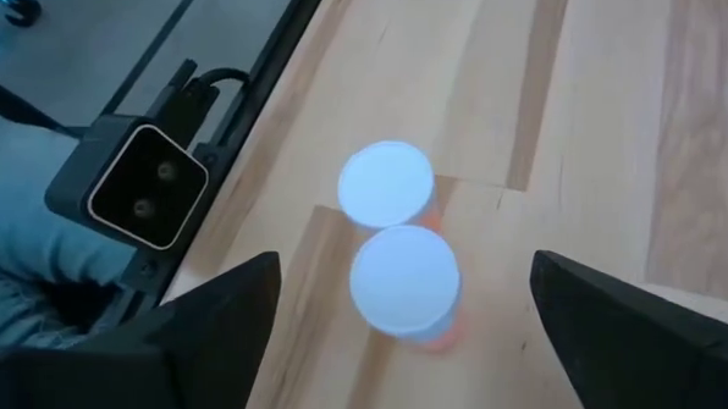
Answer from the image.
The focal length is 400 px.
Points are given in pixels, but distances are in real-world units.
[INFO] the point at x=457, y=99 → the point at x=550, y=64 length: 44 millimeters
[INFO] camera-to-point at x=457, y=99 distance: 180 millimeters
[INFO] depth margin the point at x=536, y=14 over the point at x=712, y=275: 65 millimeters
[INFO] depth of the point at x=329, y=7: 233 millimeters
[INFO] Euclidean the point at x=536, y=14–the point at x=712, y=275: 137 millimeters
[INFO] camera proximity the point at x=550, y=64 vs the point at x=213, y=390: the point at x=213, y=390
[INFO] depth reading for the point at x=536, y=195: 151 millimeters
